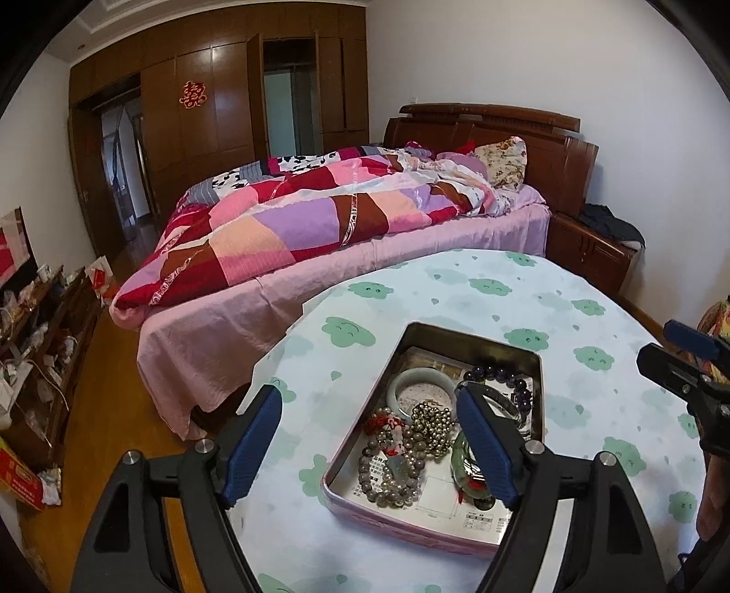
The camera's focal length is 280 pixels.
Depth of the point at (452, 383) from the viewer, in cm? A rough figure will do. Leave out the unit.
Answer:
27
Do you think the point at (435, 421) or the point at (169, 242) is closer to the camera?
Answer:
point at (435, 421)
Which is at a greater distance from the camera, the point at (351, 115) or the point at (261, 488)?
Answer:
point at (351, 115)
